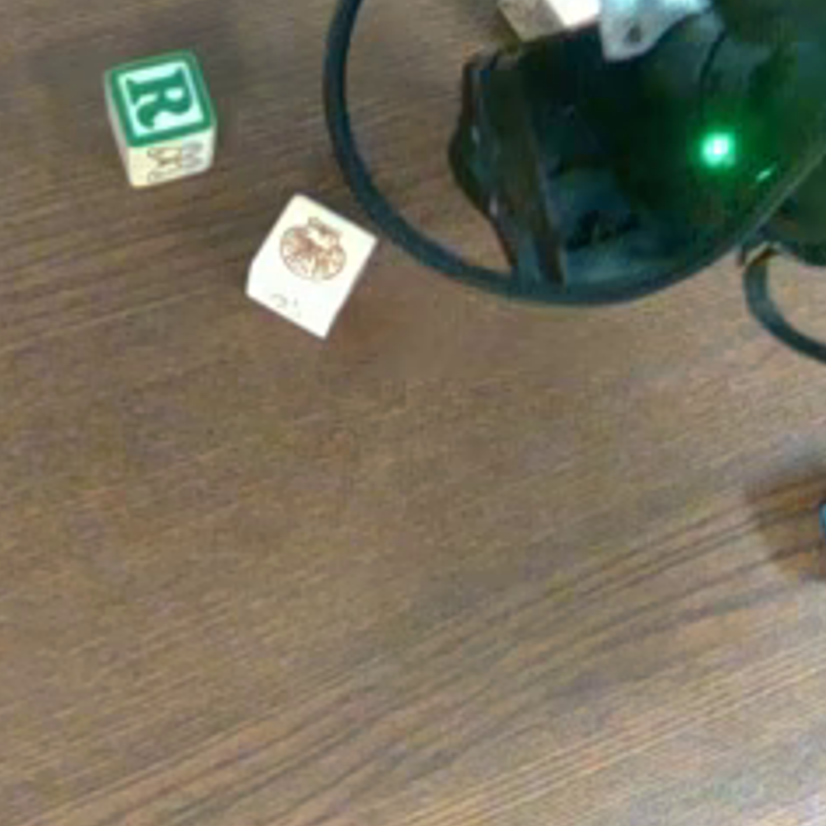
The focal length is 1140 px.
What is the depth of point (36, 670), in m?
0.34
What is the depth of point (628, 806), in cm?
35.3
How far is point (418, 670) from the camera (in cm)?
35.6
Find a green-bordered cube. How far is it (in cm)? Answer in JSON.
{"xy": [159, 96], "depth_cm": 36.6}
